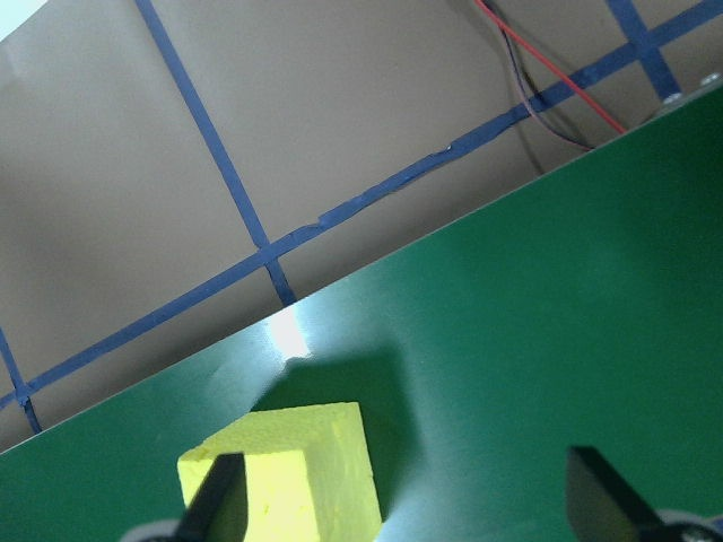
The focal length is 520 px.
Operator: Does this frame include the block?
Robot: Yes.
